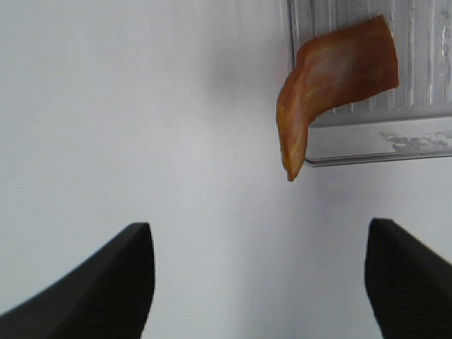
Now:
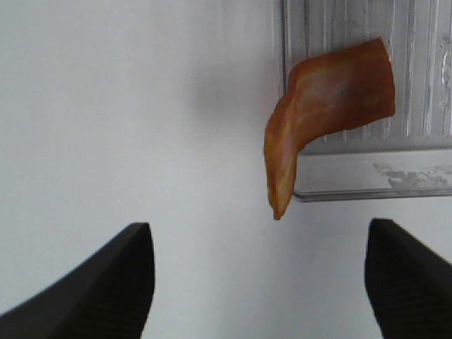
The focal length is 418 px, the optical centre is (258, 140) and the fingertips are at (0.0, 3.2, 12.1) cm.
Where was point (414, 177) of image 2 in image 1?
[416, 142]
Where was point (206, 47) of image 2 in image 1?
[219, 30]
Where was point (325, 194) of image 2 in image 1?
[335, 159]
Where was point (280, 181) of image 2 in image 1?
[292, 146]
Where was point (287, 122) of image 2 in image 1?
[297, 95]
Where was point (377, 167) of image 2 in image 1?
[383, 135]
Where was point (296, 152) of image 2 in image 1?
[307, 123]
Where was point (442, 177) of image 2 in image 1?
[443, 140]
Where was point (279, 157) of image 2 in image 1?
[290, 125]
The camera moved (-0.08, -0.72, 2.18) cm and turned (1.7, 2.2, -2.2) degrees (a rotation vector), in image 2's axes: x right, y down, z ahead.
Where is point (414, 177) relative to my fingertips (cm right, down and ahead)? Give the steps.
Same point in image 1: (416, 142)
Lens distortion: small
Without the rotation = (416, 142) rotated by (-1.7, -2.2, 2.2) degrees = (398, 160)
Shift in y = 160 - 177 = -17 px
Pixels from centre = 160 - 140 = 20 px
Depth = (focal length * move down - pixels from centre * move ahead) / shift = (418 * (-0.72) - 20 * 2.18) / (-17) = (-300.96 - 43.6) / (-17) = -344.56 / (-17) = 20.3 cm
Right of the camera = (x - centre x) * depth / focal length = (414 - 258) * 20.3 / 418 = 7.6 cm
Down from the camera = (y - centre y) * depth / focal length = (177 - 140) * 20.3 / 418 = 1.8 cm
Offset = (right, down, depth) - fingertips = (7.6, 1.8, 20.3) - (0.0, 3.2, 12.1) = (7.6, -1.4, 8.2) cm
Would closing now pinch that exact spot? no
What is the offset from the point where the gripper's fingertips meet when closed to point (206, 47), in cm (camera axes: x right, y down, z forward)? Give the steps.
Same point in image 1: (219, 30)
Lens distortion: small
Without the rotation = (219, 30) rotated by (-1.7, -2.2, 2.2) degrees = (207, 41)
Shift in y = 41 - 47 = -6 px, too small to triangulate
Depth by eye ≈ 22.4 cm
Right of the camera = (x - centre x) * depth / focal length = (206 - 258) * 22.4 / 418 = -2.8 cm
Down from the camera = (y - centre y) * depth / focal length = (47 - 140) * 22.4 / 418 = -5.0 cm
Offset = (right, down, depth) - fingertips = (-2.8, -5.0, 22.4) - (0.0, 3.2, 12.1) = (-2.8, -8.2, 10.3) cm
Would closing now pinch that exact spot? no
